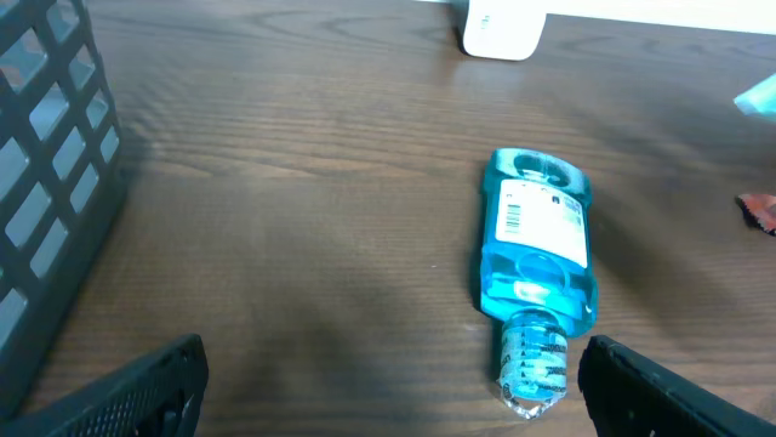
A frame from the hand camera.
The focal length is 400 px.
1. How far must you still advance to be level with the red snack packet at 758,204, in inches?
9.3 in
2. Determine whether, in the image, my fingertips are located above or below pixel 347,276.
below
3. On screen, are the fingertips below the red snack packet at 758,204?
yes
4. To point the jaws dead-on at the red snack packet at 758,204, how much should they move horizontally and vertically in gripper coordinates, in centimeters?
31.5 cm right / 6.4 cm down
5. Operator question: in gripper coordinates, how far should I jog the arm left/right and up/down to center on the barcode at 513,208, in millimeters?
79 mm right / 32 mm down
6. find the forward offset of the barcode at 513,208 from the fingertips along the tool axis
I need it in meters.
0.158 m
